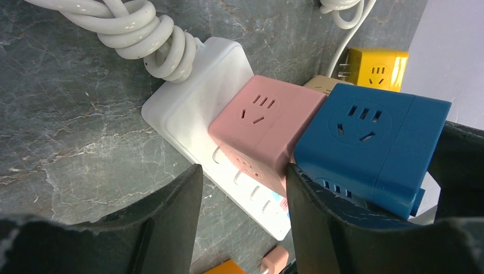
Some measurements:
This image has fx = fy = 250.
(1) L/R offset to the blue cube plug from the tips, in cm?
Solution: Right: 6.1 centimetres
(2) By how much should the gripper move forward to bring its tips level with the pink adapter, in cm?
Solution: 1.8 centimetres
(3) What's the camera's distance to the blue cube plug, in cm?
Solution: 12.2 centimetres
